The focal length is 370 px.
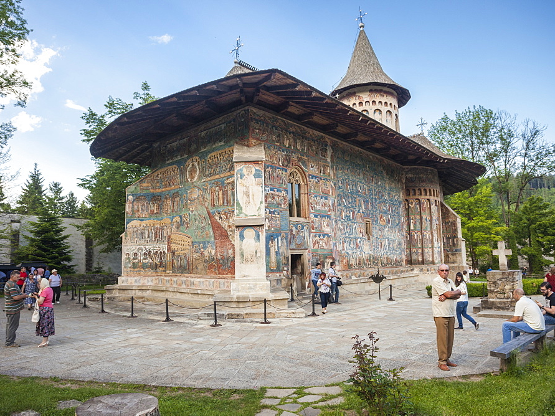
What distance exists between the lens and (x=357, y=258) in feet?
52.4

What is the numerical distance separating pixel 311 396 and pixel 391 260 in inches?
607

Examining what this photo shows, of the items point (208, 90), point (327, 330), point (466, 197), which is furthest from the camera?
point (466, 197)

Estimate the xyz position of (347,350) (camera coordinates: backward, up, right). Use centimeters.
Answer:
(-625, -241, 119)

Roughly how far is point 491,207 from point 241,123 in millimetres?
28373

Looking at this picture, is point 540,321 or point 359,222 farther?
point 359,222

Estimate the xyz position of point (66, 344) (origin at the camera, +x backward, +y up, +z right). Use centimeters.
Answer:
(-766, -274, -424)

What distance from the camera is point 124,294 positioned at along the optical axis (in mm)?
15232

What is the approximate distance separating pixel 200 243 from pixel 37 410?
29.2 ft

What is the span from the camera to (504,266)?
12098 mm

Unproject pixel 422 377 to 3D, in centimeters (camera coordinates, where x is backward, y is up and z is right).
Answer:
(-466, -215, 184)

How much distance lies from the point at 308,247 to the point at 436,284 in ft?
26.7

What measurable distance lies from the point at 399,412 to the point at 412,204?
19405 millimetres

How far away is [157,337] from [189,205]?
253 inches

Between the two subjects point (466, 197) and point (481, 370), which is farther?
point (466, 197)

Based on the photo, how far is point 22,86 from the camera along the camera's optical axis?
1404cm

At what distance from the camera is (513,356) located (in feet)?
15.0

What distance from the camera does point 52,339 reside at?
8.17 m

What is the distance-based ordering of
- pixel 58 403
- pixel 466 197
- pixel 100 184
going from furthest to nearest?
pixel 466 197
pixel 100 184
pixel 58 403

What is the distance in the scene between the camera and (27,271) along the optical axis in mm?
18512

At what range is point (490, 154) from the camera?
33.7 metres

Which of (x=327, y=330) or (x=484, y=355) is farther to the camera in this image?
(x=327, y=330)

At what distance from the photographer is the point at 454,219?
935 inches
